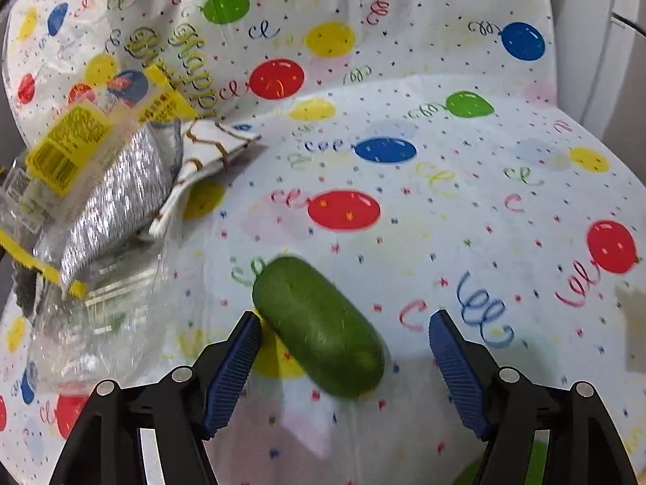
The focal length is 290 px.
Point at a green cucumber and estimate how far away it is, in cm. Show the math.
Pixel: (319, 325)
Endpoints: (290, 354), (349, 299)
Apparent size = √((349 - 290)² + (354 - 299)²) = 81 px
True size ≈ 3.0 cm
Depth = focal length · true size / apparent size = 290 · 3.0 / 81 = 10.7 cm
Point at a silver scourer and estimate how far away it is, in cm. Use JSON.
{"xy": [107, 200], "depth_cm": 12.4}
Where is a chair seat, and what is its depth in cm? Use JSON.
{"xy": [434, 214], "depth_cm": 16.0}
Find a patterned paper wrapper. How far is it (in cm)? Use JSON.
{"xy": [210, 149], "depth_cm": 17.4}
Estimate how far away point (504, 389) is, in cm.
6.5
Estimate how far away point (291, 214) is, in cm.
16.6
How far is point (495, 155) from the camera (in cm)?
19.2
